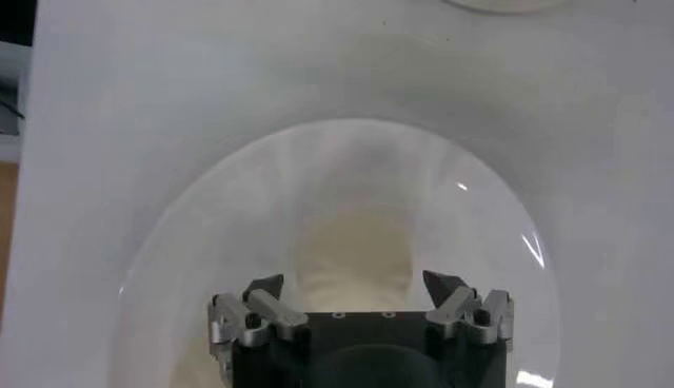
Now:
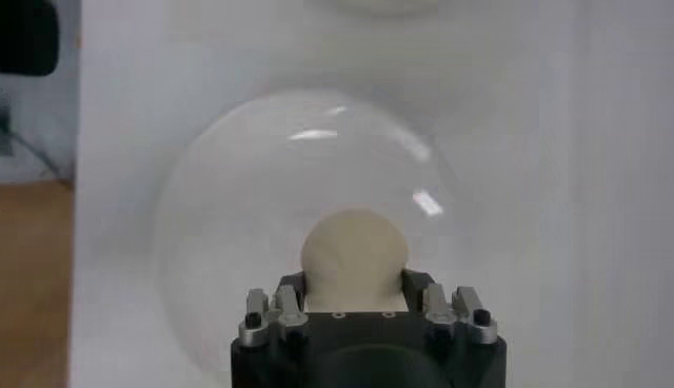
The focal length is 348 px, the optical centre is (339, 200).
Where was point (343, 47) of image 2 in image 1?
[423, 55]
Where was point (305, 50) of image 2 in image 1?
[368, 54]
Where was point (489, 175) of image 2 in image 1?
[605, 254]
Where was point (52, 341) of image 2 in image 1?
hidden
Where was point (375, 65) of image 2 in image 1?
[466, 85]
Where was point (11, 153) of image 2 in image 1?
[17, 133]
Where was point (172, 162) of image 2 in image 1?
[156, 209]
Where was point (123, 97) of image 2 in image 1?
[93, 107]
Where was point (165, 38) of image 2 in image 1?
[163, 22]
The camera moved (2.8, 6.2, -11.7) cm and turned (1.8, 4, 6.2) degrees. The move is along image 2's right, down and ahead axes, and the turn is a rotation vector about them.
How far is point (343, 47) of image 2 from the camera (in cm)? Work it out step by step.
In image 1: (423, 55)
Lens distortion: small
With the camera's turn undone = (423, 55) rotated by (-1.8, -4, -6.2) degrees = (382, 63)
Parallax in x = 382 - 343 = 39 px
Pixels from centre = 382 - 339 = 43 px
Depth = (focal length * move right - pixels from centre * move ahead) / parallax = (348 * 2.8 - 43 * (-11.7)) / 39 = (974.4 - (-503.1)) / 39 = 1477.5 / 39 = 37.9 cm
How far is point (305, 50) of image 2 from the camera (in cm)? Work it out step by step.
In image 1: (368, 54)
Lens distortion: small
With the camera's turn undone = (368, 54) rotated by (-1.8, -4, -6.2) degrees = (328, 66)
Parallax in x = 328 - 305 = 23 px
Pixels from centre = 328 - 339 = -11 px
Depth = (focal length * move right - pixels from centre * move ahead) / parallax = (348 * 2.8 - (-11) * (-11.7)) / 23 = (974.4 - 128.7) / 23 = 845.7 / 23 = 36.8 cm
